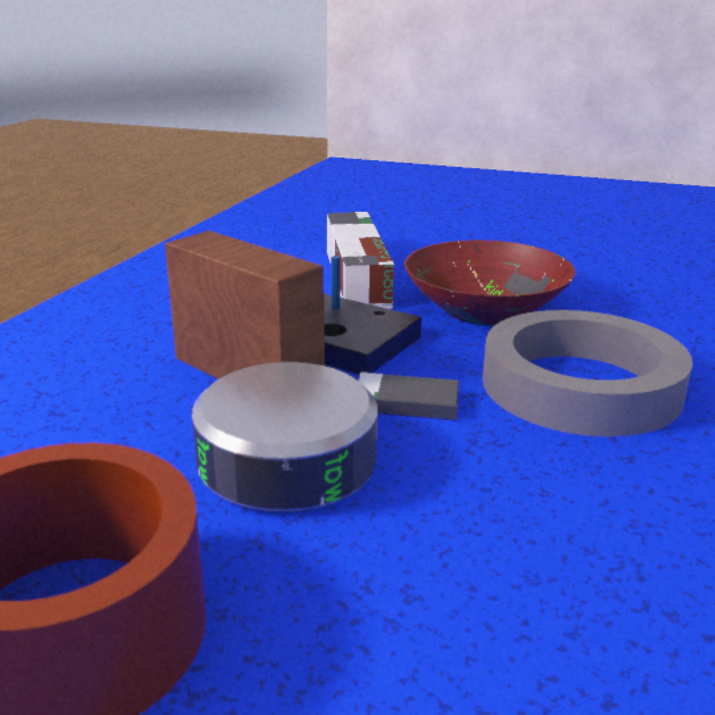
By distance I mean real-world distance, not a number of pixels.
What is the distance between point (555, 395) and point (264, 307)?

~151 millimeters

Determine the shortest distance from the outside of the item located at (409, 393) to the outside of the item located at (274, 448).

~17 millimeters

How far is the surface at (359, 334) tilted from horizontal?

~0 degrees

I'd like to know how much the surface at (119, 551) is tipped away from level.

~90 degrees

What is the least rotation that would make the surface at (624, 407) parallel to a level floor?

~90 degrees

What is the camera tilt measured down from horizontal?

~26 degrees

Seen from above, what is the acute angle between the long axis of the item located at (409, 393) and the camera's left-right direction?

~8 degrees

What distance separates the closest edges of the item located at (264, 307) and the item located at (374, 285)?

~92 millimeters

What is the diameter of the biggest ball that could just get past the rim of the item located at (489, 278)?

~106 millimeters

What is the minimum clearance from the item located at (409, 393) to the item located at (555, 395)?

~16 millimeters

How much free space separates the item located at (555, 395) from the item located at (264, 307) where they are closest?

~89 millimeters

